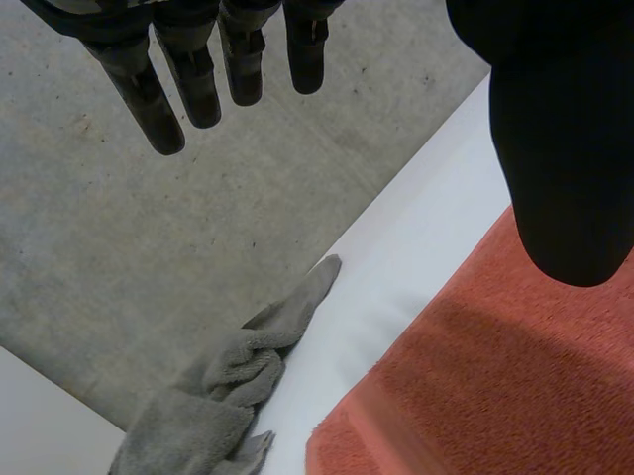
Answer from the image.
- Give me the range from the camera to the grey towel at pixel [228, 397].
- 38cm
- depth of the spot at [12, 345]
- 58cm
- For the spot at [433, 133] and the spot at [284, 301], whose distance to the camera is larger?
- The spot at [433, 133]
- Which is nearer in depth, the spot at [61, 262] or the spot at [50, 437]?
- The spot at [50, 437]
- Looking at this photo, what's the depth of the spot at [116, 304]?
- 60cm
